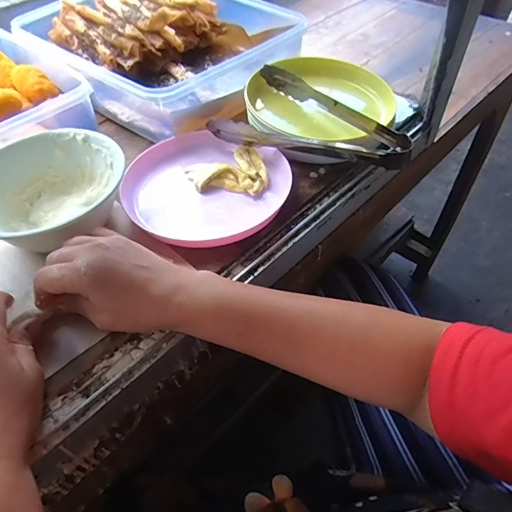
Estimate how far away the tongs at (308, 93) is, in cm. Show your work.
Endpoints: (207, 122), (410, 156)
Real span ≈ 23.7 cm
Span in the image = √((410 − 207)² + (156 − 122)²) = 206 px
Focal length ≈ 400 px
Distance = focal length × real span / span in the image = 400 × 23.7 / 206 = 46.0 cm
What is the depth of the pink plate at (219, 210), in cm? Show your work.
Endpoints: (119, 188), (291, 188)
Real span ≈ 19.0 cm
Span in the image = 291 − 119 = 172 px
Distance = focal length × real span / span in the image = 400 × 19.0 / 172 = 44.2 cm
